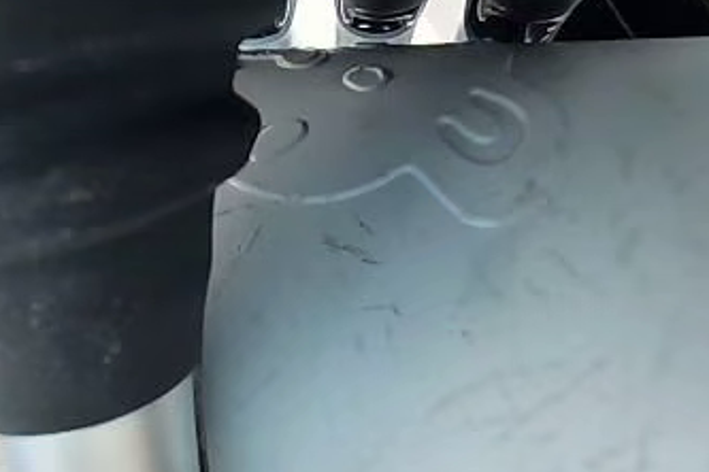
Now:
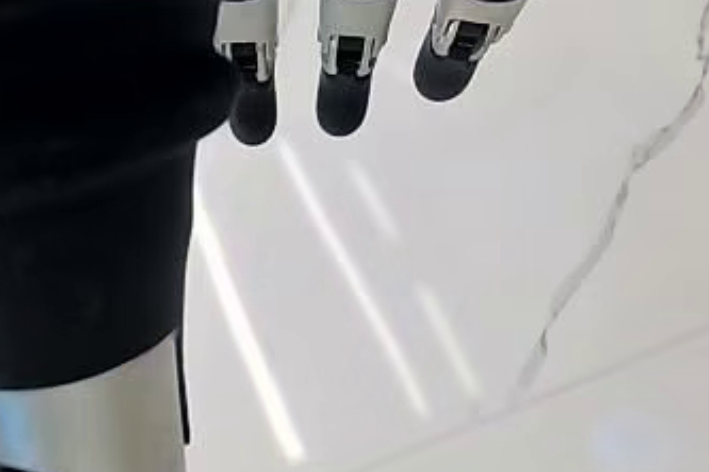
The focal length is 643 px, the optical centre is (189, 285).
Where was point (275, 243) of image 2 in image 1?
hidden
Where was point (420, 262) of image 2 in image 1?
hidden
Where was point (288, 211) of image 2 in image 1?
hidden
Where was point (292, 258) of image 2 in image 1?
hidden
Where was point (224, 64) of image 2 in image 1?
on the gripper
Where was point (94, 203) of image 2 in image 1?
on the gripper
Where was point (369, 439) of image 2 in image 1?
out of view
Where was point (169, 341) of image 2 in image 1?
on the gripper
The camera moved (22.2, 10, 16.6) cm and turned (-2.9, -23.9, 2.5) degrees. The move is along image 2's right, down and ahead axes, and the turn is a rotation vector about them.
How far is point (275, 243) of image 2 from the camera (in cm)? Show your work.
In image 1: hidden, so can't triangulate
Depth: about 66.6 cm
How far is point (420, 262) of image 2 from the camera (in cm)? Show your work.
In image 1: hidden, so can't triangulate
Depth: about 57.4 cm
